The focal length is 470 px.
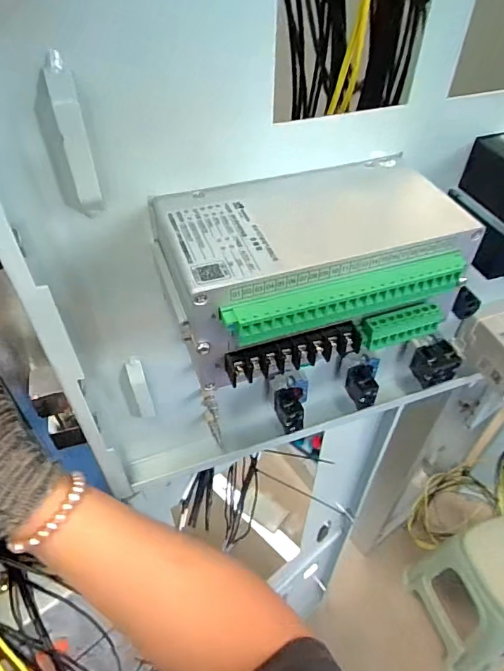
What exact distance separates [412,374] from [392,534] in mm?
1973

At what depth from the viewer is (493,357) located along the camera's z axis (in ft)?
1.347

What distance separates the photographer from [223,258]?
0.207 m

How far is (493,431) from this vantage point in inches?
71.00

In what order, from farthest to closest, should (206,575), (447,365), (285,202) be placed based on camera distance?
(447,365) → (206,575) → (285,202)

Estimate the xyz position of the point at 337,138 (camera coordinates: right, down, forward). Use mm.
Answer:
(46, -106, 252)

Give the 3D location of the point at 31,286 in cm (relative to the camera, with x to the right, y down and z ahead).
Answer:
(-10.2, -2.3, 22.0)

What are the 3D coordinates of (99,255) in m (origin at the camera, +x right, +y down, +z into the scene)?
(-0.081, -0.043, 0.252)

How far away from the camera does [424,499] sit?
2074mm

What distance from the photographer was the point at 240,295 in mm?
201

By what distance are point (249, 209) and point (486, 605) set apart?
1943 millimetres

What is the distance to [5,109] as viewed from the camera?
191 millimetres

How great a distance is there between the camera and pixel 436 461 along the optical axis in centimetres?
250.7

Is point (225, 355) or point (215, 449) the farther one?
point (215, 449)

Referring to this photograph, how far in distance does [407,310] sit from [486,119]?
0.437 ft

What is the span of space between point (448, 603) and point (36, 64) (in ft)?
7.264

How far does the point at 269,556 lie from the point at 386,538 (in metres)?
0.624

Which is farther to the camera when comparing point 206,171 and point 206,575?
point 206,575

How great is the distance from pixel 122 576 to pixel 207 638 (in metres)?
0.072

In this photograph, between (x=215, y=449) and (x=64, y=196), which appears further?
(x=215, y=449)

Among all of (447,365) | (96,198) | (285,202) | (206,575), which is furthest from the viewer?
(447,365)

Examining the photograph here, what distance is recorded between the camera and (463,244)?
0.227 metres

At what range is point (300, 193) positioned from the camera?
24.9cm
